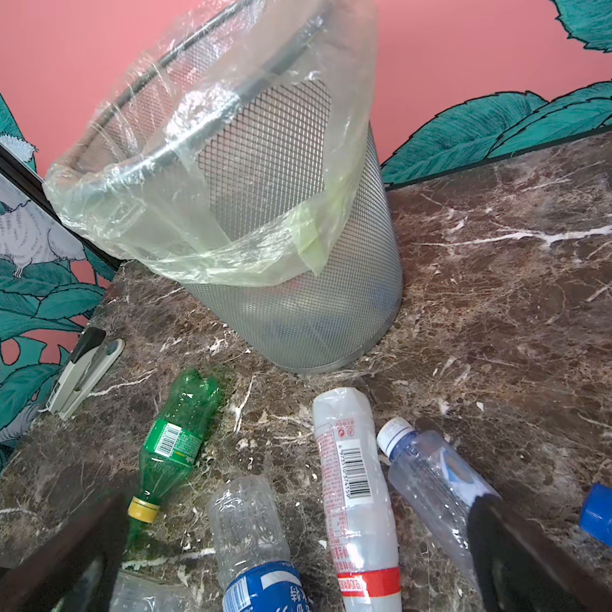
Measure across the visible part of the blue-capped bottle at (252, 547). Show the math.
True size ≈ 6.0 cm
Edges: (215, 553), (287, 542)
Size in pixels = √((287 - 215)² + (553 - 542)²) = 73 px
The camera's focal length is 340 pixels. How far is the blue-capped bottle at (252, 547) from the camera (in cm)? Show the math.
Depth = focal length · true size / size in pixels = 340 · 6.0 / 73 = 27.9 cm
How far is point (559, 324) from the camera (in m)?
0.32
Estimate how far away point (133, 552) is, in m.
0.39
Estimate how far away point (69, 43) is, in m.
0.50
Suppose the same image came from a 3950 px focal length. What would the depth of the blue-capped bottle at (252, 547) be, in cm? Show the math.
Depth = focal length · true size / size in pixels = 3950 · 6.0 / 73 = 324.7 cm
